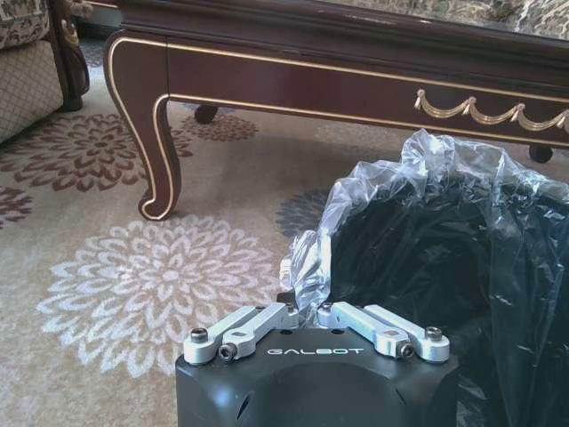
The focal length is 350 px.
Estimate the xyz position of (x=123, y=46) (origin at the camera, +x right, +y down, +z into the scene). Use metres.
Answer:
(-0.300, -0.316, 0.641)

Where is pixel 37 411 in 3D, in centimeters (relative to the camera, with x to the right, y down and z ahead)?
(-34.3, 26.7, 48.2)

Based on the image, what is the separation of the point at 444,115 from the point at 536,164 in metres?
1.15

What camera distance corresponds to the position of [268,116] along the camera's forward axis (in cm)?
160.2

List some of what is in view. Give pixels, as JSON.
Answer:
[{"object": "bin", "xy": [444, 267]}]

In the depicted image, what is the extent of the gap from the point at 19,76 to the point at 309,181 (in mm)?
916

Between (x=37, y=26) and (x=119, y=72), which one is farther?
(x=37, y=26)

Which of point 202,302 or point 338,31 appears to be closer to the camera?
point 338,31

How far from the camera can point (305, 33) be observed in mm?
630

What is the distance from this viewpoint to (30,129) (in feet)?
3.82

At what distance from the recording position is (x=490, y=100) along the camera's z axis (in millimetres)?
720

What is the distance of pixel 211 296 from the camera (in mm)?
691

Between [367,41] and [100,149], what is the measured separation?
0.90 metres

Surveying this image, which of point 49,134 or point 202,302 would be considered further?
point 49,134

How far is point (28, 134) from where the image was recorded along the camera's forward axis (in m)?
1.14

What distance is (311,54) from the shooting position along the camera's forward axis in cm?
65.9

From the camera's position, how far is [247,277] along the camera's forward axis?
2.454ft

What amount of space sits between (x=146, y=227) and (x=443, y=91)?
0.72 m
